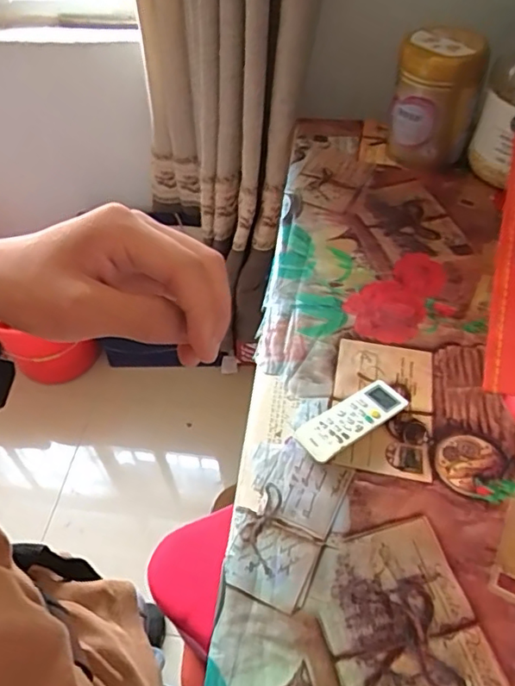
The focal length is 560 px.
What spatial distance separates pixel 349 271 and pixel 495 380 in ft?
1.38

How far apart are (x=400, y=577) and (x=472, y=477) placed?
0.14 meters

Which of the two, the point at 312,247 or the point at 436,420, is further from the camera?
the point at 312,247

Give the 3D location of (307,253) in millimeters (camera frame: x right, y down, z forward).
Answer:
(74, -131, 825)

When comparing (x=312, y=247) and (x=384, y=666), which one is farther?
(x=312, y=247)

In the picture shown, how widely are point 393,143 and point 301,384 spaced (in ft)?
1.76

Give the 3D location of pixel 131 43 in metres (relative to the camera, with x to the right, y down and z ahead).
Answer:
(-0.262, -0.624, 1.162)

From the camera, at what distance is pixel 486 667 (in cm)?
48.3

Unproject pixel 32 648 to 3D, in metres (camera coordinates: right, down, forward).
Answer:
(-0.104, 0.141, 0.260)

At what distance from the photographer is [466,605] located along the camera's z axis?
1.690ft

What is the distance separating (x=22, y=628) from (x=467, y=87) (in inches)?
36.56

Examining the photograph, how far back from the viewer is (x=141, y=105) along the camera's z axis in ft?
4.01

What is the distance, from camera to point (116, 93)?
4.147ft

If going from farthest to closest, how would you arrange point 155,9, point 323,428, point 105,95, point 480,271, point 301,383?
point 105,95 → point 155,9 → point 480,271 → point 301,383 → point 323,428

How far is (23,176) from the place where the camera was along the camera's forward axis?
1536 mm

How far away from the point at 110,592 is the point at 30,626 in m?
0.20

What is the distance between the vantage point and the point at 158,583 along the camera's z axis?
31.56 inches

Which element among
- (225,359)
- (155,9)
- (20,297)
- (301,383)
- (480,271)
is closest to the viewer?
(20,297)

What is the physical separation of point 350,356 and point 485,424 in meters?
0.17

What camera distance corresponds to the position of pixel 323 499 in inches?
22.79

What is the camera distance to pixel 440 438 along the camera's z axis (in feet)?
2.05

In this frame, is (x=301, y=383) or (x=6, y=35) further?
(x=6, y=35)

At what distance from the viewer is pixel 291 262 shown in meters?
0.81
